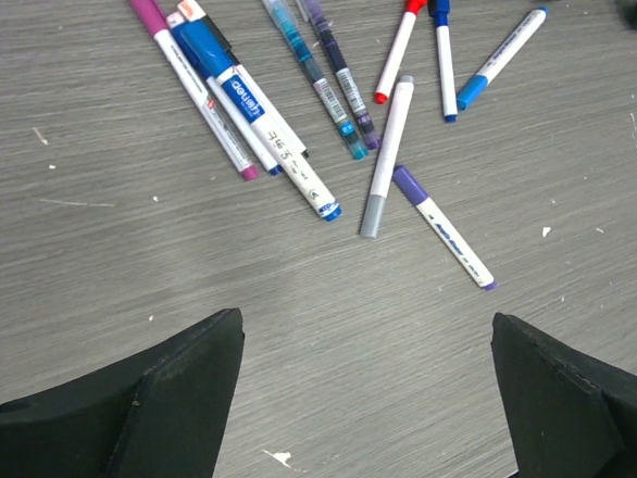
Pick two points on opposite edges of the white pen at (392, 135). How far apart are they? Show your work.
Real size: about 12.1 cm
Edges: (367, 236), (407, 76)
Apparent size = sqrt((407 - 367)^2 + (236 - 76)^2) = 165 px
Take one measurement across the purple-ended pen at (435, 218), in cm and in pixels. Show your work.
Real size: about 12.5 cm
Edges: (394, 168), (493, 288)
Apparent size = sqrt((493 - 394)^2 + (288 - 168)^2) = 156 px
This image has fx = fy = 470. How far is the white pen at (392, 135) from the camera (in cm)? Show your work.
Distance = focal length * real size / apparent size = 470 * 12.1 / 165 = 34.5 cm
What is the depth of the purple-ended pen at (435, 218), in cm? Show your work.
Distance = focal length * real size / apparent size = 470 * 12.5 / 156 = 37.7 cm
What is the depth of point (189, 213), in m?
0.293
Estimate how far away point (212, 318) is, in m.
0.129
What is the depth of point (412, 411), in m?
0.359
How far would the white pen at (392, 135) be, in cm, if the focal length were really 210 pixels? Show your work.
Distance = focal length * real size / apparent size = 210 * 12.1 / 165 = 15.4 cm
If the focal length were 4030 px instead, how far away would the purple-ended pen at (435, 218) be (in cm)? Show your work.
Distance = focal length * real size / apparent size = 4030 * 12.5 / 156 = 322.9 cm
